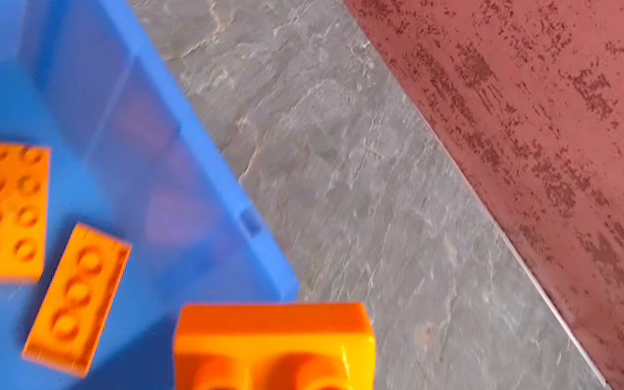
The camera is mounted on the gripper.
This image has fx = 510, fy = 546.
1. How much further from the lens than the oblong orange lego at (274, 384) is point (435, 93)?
46.4 centimetres
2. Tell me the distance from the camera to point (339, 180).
40.5 centimetres
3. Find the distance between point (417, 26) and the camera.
52.6 centimetres
